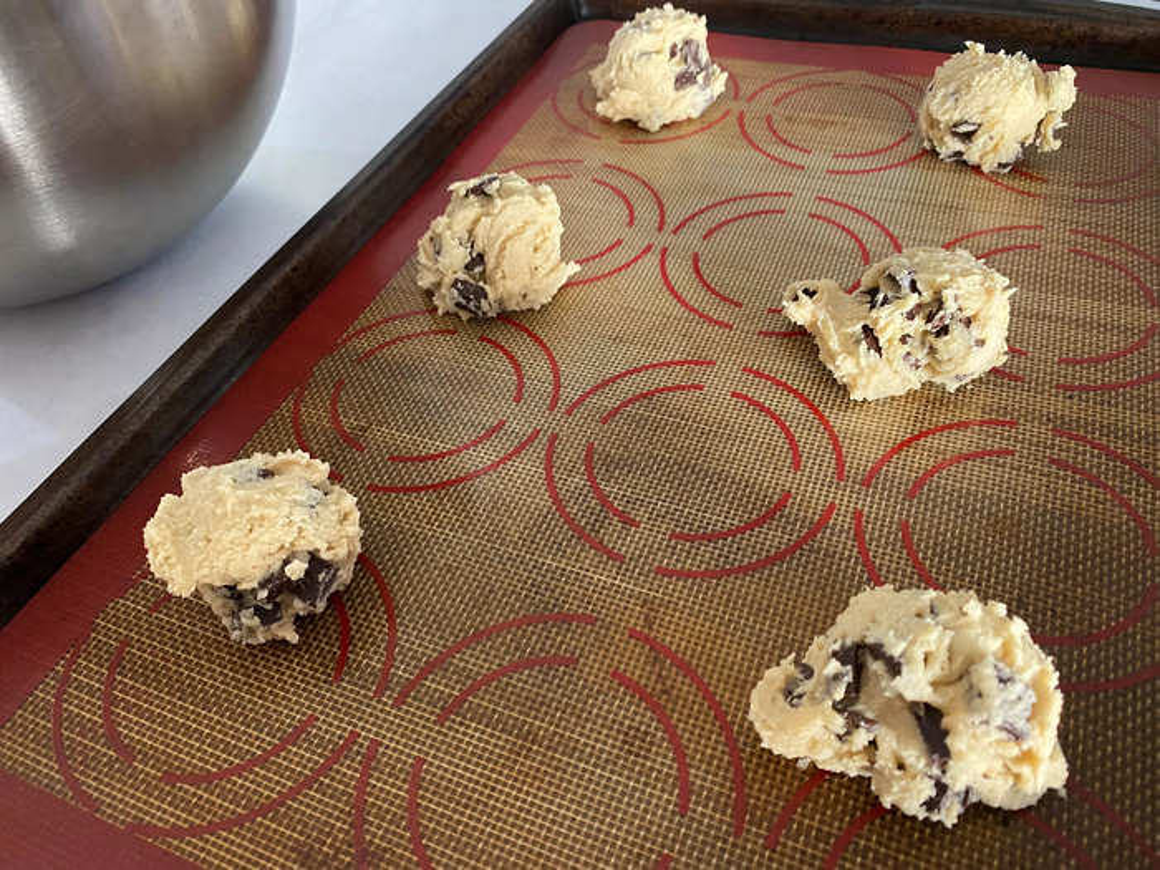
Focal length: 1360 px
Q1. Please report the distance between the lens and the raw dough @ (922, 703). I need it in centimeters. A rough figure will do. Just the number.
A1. 24

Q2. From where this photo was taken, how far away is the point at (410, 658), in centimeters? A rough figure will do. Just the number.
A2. 27

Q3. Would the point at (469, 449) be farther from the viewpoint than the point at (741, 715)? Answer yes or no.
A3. Yes

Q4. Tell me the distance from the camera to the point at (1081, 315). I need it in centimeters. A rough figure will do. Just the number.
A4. 32

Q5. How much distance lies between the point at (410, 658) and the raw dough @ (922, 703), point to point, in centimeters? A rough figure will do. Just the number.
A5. 10

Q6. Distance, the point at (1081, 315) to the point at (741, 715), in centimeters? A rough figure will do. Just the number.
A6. 13

